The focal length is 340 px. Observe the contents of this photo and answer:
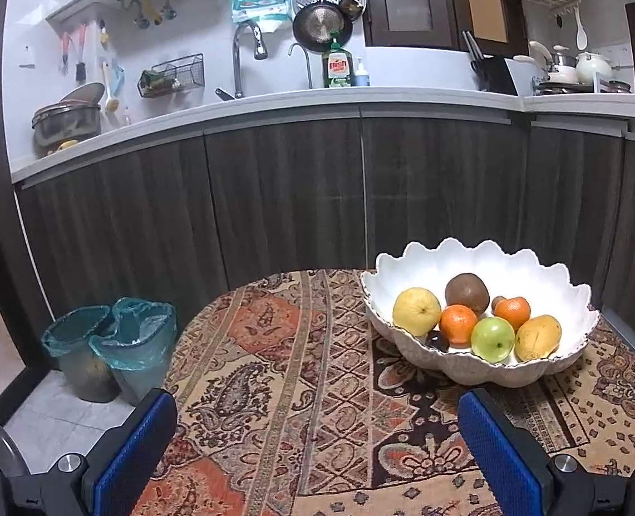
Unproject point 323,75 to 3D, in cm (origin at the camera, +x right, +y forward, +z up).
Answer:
(2.1, 116.4, 69.0)

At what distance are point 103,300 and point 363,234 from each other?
90.7cm

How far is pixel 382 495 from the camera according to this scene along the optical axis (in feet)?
0.65

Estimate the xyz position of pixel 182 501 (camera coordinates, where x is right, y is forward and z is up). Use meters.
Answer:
(-0.103, 0.194, -0.179)

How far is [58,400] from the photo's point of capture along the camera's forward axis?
36.27 inches

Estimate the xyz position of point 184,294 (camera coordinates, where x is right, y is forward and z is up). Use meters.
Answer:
(-0.408, 0.992, -0.107)

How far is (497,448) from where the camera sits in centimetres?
7.2

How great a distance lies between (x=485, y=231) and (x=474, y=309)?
22.44 inches

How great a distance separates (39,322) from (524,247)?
1.73 m

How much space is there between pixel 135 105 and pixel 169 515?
5.292 feet

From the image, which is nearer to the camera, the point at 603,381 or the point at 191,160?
the point at 603,381

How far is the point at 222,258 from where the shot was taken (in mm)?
940

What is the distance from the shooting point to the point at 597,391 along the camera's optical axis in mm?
245

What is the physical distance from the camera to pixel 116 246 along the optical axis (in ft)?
3.11

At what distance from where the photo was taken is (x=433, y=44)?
1165 mm

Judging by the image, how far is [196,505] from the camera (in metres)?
0.19

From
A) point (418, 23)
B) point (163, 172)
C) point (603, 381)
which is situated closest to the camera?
point (603, 381)

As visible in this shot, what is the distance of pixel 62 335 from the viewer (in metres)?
0.91

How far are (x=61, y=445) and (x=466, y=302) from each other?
3.869 ft

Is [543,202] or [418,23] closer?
[543,202]

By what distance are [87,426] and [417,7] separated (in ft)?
6.62

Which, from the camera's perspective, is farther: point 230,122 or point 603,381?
point 230,122

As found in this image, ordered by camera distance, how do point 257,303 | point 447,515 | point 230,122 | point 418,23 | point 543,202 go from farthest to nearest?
1. point 418,23
2. point 230,122
3. point 543,202
4. point 257,303
5. point 447,515
